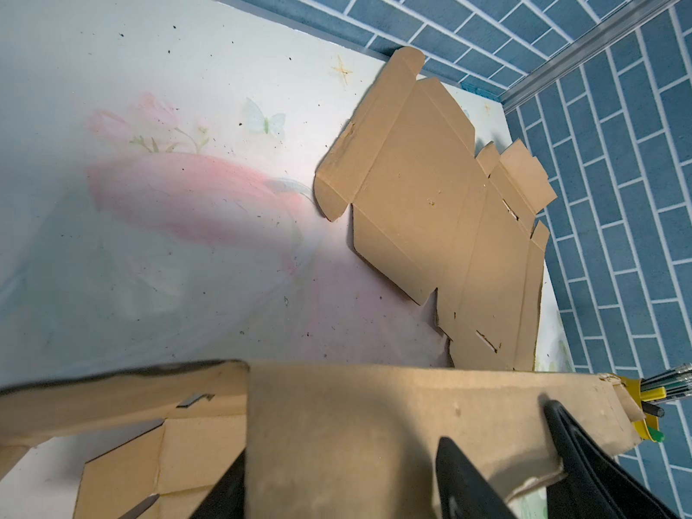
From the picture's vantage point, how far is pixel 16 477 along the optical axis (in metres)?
0.154

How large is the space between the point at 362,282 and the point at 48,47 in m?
0.300

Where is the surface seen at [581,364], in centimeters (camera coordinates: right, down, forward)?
(54.9, 23.0, 65.3)

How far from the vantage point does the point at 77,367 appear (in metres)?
0.180

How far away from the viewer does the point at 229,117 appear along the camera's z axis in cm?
28.3

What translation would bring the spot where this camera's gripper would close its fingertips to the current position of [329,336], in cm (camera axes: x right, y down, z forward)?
(-1.6, 1.5, 19.6)

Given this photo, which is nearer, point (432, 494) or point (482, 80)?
point (432, 494)

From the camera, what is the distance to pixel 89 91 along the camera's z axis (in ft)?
0.736

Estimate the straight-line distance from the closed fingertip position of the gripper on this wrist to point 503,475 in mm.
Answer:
70

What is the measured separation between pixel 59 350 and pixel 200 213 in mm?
124

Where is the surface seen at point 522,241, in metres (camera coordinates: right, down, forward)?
(0.351, -0.030, 0.579)

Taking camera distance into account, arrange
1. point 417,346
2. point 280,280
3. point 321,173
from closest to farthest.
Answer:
point 280,280
point 321,173
point 417,346

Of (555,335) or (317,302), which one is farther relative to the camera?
(555,335)

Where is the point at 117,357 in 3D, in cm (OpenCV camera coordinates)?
(-15.4, 6.2, 19.2)

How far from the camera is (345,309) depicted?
30.5 cm

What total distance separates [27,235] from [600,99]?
0.860 metres

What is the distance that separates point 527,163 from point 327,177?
46.7 centimetres

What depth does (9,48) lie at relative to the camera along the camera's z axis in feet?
0.674

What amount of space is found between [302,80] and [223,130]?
0.124 metres

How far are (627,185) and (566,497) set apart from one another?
0.669m

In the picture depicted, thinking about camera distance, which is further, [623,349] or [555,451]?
[623,349]

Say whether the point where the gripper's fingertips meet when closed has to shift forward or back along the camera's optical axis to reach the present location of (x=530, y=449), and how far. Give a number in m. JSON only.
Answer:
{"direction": "forward", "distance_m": 0.038}

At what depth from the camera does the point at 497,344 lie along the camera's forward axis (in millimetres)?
448

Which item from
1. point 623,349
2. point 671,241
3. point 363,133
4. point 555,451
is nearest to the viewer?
point 555,451

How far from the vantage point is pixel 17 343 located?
16.9 centimetres

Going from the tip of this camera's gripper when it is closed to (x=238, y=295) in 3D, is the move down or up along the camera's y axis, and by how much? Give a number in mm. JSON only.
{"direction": "up", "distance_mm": 29}

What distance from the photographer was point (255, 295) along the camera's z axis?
10.04 inches
